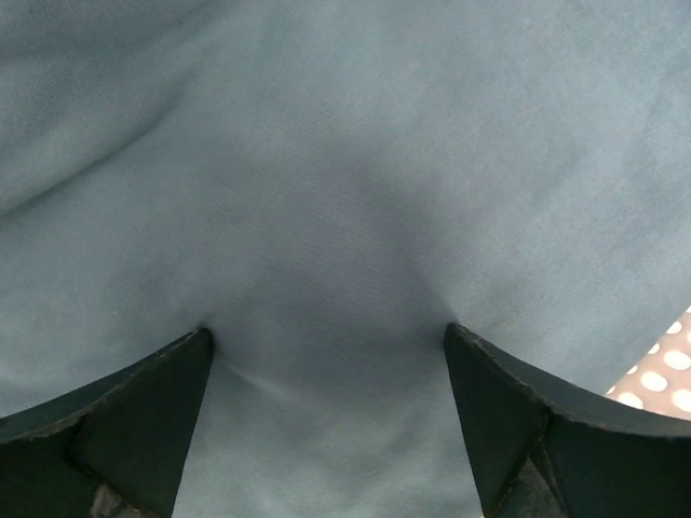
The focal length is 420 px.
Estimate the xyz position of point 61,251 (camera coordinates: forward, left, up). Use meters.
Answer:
(0.140, 0.098, 0.004)

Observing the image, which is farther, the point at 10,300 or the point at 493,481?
the point at 10,300

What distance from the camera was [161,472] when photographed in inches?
4.15

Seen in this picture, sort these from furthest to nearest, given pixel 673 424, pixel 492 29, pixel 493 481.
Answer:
pixel 492 29 → pixel 493 481 → pixel 673 424

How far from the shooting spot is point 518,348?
0.151 m

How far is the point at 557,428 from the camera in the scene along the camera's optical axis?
72 mm

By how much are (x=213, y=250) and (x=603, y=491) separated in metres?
0.123

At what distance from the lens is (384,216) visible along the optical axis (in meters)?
0.140

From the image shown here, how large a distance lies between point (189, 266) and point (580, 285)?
13.7 cm

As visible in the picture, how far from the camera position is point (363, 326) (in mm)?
147

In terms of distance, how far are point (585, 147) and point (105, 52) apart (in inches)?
6.10

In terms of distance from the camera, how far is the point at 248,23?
12.9 cm

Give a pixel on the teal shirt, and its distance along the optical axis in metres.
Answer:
[346, 162], 0.137 metres

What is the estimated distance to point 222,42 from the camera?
12.9 centimetres

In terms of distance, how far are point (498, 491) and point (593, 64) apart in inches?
5.33

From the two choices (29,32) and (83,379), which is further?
(83,379)

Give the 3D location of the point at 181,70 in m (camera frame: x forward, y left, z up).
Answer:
(0.129, 0.053, 0.060)

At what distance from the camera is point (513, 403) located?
0.295 feet
